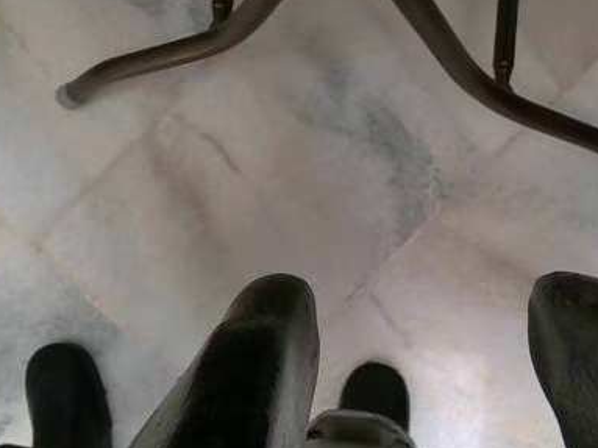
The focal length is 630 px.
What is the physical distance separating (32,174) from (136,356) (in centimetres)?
22.7

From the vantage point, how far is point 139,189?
0.695 m

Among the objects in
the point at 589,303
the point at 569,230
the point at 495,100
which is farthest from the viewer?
the point at 569,230

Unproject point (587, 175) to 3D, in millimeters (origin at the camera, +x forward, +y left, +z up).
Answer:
(636, -305, 52)

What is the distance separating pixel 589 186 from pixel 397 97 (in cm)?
22.5

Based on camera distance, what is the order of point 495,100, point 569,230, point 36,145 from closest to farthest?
1. point 495,100
2. point 569,230
3. point 36,145

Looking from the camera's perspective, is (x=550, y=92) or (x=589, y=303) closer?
(x=589, y=303)

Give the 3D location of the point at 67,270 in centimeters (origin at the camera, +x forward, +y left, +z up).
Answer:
(68.8, 23.6, -5.0)

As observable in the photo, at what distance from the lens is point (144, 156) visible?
701 millimetres

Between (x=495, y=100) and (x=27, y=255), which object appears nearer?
(x=495, y=100)

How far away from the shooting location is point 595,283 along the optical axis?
0.286 feet

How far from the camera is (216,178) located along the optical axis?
0.686 m

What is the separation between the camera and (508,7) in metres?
0.533

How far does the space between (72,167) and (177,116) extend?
12.3cm

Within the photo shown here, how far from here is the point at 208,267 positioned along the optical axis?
0.670m

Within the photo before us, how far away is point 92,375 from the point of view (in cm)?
65.4

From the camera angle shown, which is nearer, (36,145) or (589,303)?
(589,303)

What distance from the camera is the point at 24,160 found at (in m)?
0.717

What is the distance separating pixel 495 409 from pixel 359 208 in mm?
248

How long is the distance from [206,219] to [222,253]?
0.040 m

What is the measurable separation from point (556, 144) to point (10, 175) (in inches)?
22.89

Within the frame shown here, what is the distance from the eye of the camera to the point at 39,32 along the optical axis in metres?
0.742

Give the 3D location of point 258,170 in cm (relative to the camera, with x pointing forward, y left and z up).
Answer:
(68.1, 4.0, 5.5)
